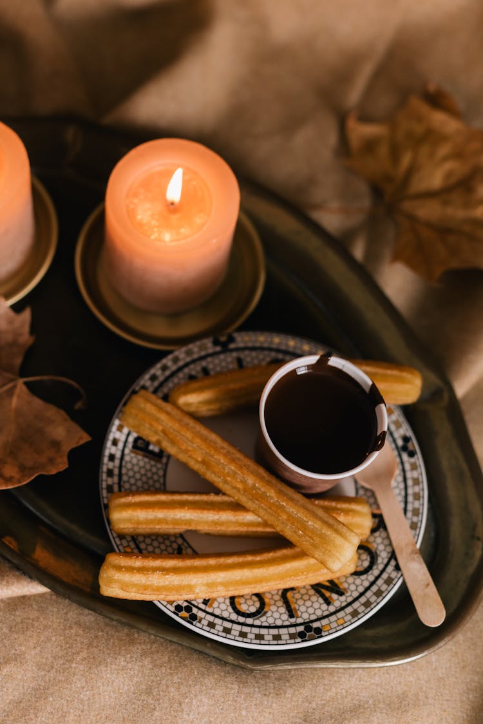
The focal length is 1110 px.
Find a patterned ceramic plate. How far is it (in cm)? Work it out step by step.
Position in the image: (239, 430)
Edge pixels: (147, 372), (355, 624)
Apparent size = sqrt((355 - 147)**2 + (624 - 372)**2) = 327 px
Actual size ~ 16.9 cm
Depth = focal length * actual size / apparent size = 1110 * 16.9 / 327 = 57.4 cm
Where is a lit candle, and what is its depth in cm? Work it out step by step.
Position in the image: (169, 225)
Edge pixels: (157, 312), (180, 140)
Apparent size = sqrt((180 - 157)**2 + (312 - 140)**2) = 174 px
Actual size ~ 9.2 cm
Depth = focal length * actual size / apparent size = 1110 * 9.2 / 174 = 58.7 cm
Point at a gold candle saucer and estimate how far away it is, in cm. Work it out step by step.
Position in the image: (183, 322)
Edge pixels: (80, 290), (260, 295)
Apparent size = sqrt((260 - 80)**2 + (295 - 290)**2) = 180 px
Actual size ~ 10.3 cm
Depth = focal length * actual size / apparent size = 1110 * 10.3 / 180 = 63.5 cm
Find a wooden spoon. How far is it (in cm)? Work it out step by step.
Position in the image: (402, 538)
Edge pixels: (375, 458), (435, 625)
Apparent size = sqrt((435 - 375)**2 + (625 - 458)**2) = 177 px
Actual size ~ 9.1 cm
Depth = focal length * actual size / apparent size = 1110 * 9.1 / 177 = 57.1 cm
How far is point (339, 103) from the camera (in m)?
0.723
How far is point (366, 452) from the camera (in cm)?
53.8
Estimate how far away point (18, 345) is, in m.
0.605
